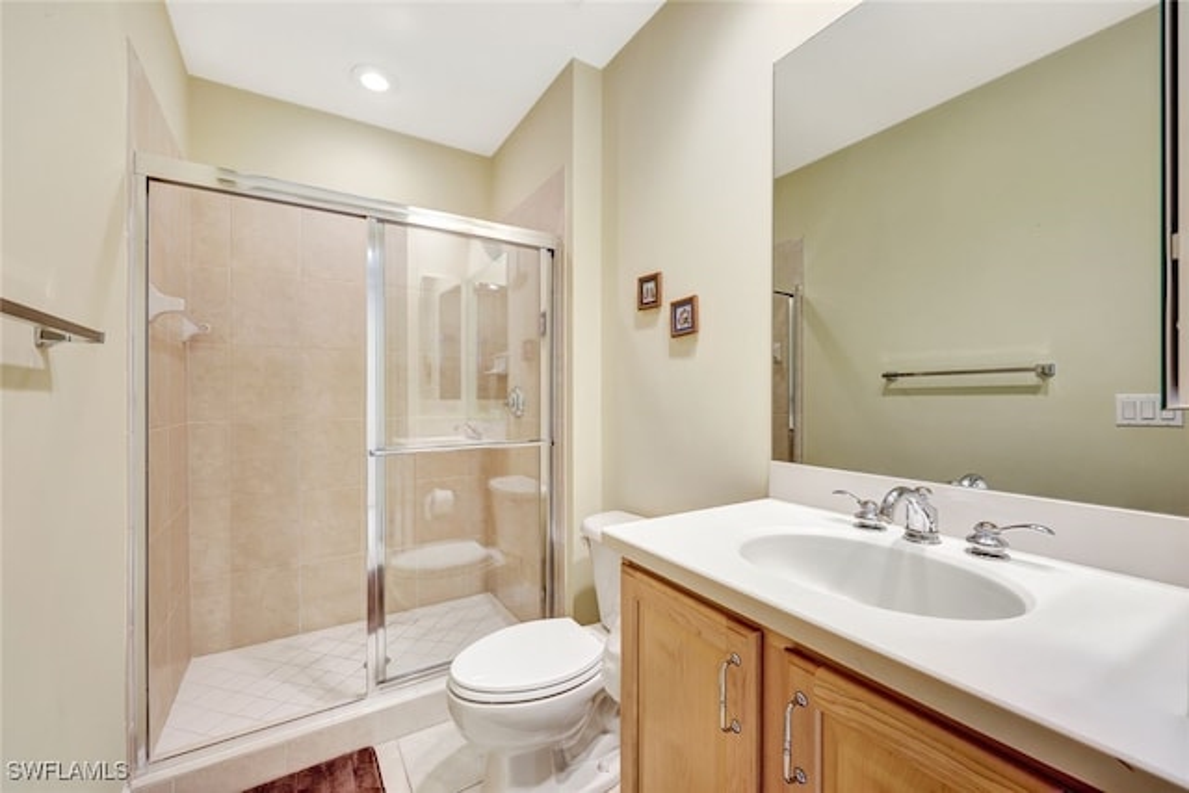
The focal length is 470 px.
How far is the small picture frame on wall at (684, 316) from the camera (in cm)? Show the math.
Edge pixels: (684, 297), (684, 336)
Real size ≈ 13.2 cm
Apparent size = 336 - 297 = 39 px
Depth = focal length × real size / apparent size = 470 × 13.2 / 39 = 159.1 cm
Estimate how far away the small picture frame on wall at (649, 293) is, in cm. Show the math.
Edge pixels: (649, 273), (649, 310)
Real size ≈ 13.6 cm
Apparent size = 310 - 273 = 37 px
Depth = focal length × real size / apparent size = 470 × 13.6 / 37 = 172.8 cm
